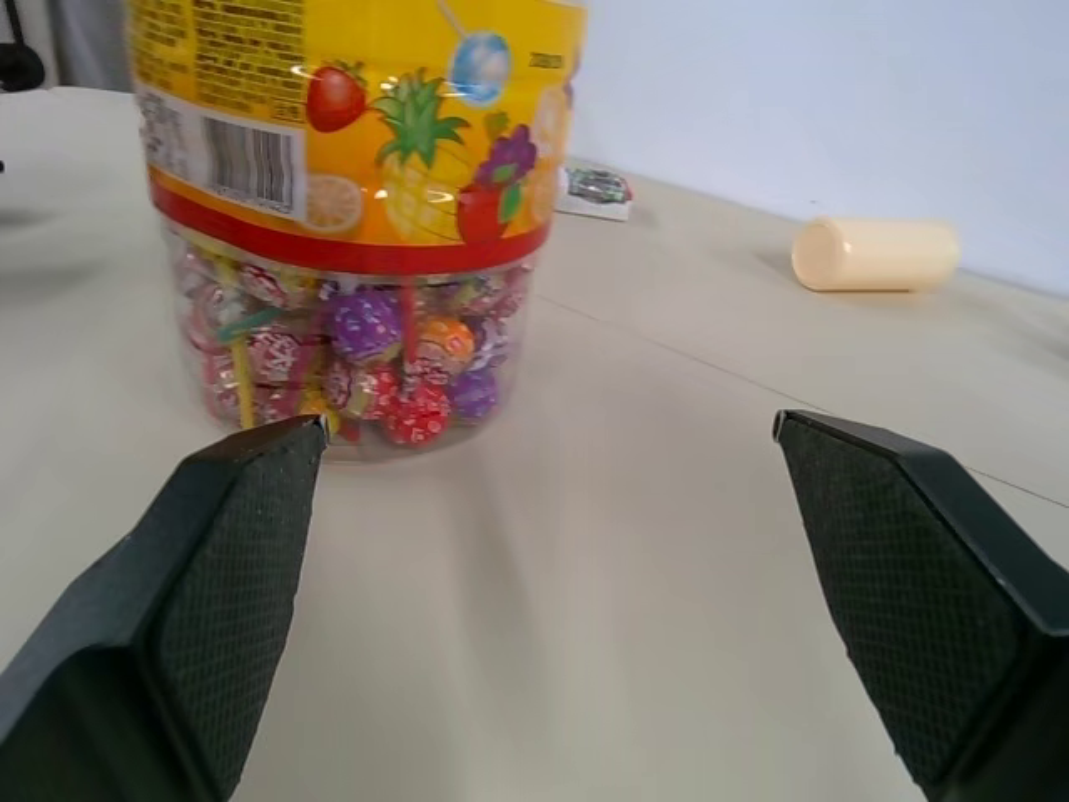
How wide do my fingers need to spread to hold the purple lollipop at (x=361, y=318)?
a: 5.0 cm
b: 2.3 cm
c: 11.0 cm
b
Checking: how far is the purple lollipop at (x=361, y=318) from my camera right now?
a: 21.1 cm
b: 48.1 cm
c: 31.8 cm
a
